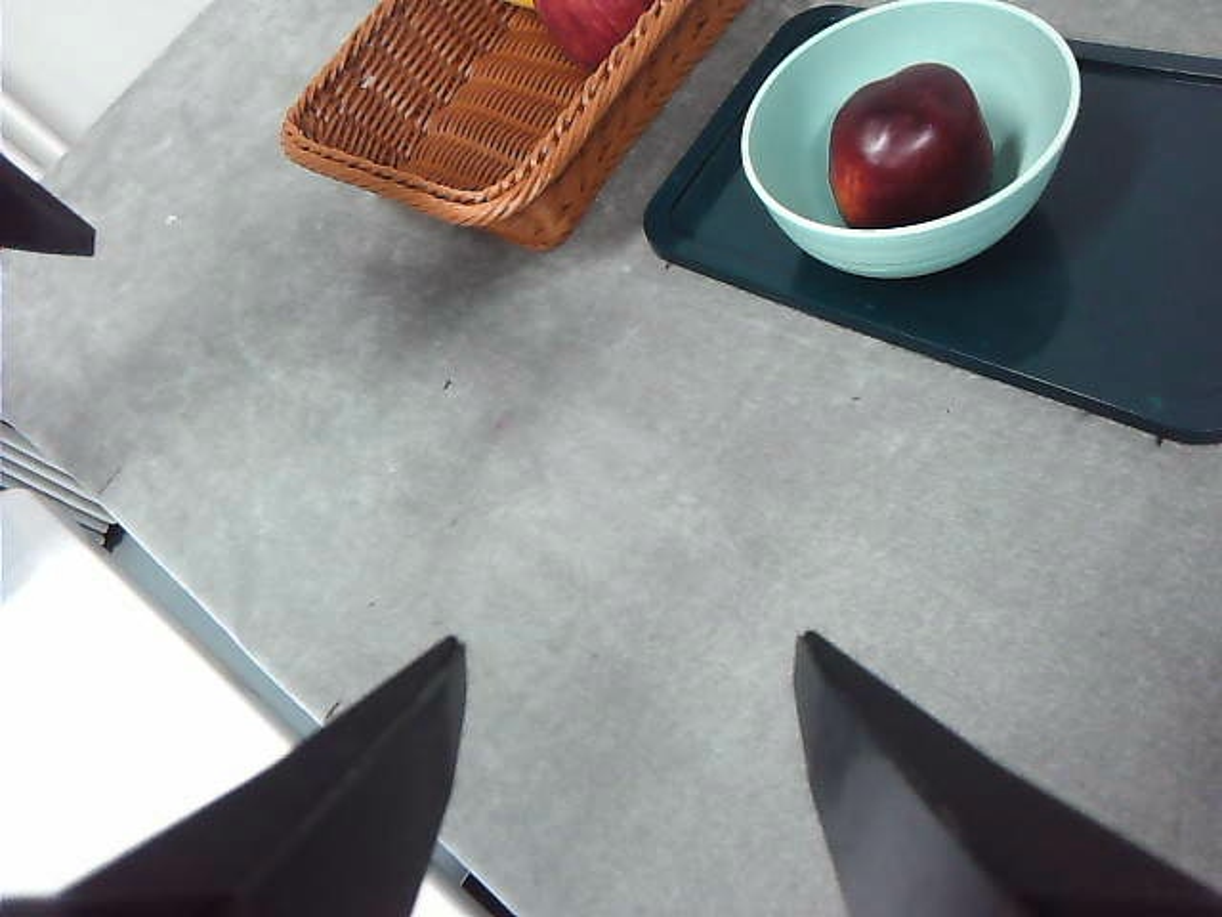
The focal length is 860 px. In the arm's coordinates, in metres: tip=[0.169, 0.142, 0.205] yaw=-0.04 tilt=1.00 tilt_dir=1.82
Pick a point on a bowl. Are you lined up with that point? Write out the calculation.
Bowl: at (800, 115)
Spot straight below the gripper: (859, 850)
Offset right in the image: about 0.022 m, after correcting for the viewing angle (in raw pixels, the point is left of the landing spot)
Offset up in the image: about 0.276 m
Image right, in the arm's axes = (cos(yaw), sin(yaw)) = (cos(-0.04), sin(-0.04)) = (0.999, -0.040)
Image up, in the arm's axes = (-sin(yaw), cos(yaw)) = (0.040, 0.999)
Move = offset right * image right + offset up * image up = 0.022 * (0.999, -0.040) + 0.276 * (0.040, 0.999) = (0.033, 0.275) m
Target = tip + move = (0.169, 0.142) + (0.033, 0.275) = (0.202, 0.417) m
Length of the move = sqrt(0.033^2 + 0.275^2) = 0.277 m
Lined up (within 0.02 m)? 0.277 >= 0.02, so no
